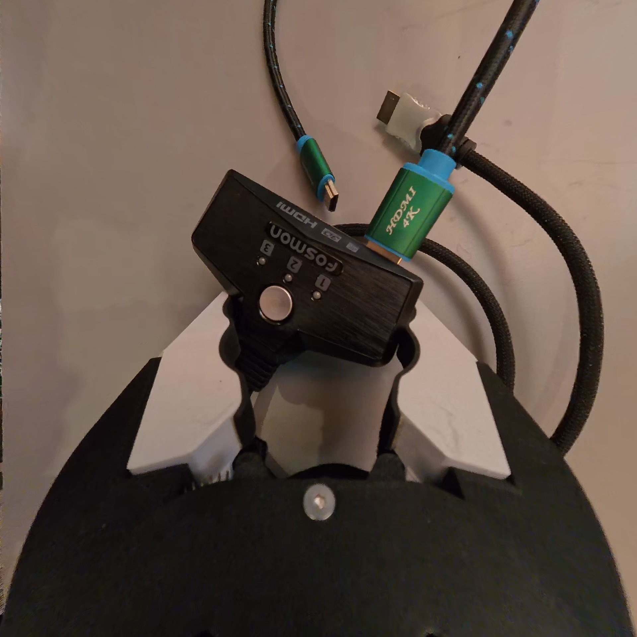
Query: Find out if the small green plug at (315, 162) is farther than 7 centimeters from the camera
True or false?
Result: True.
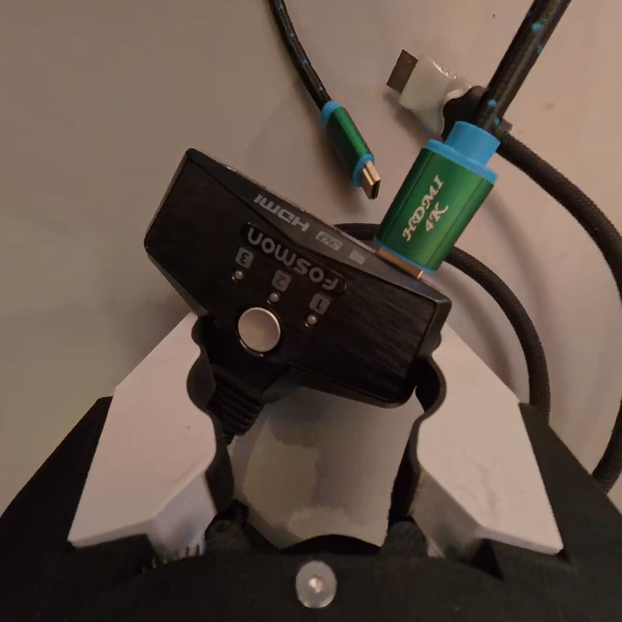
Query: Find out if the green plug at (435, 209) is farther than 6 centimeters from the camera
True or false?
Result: True.
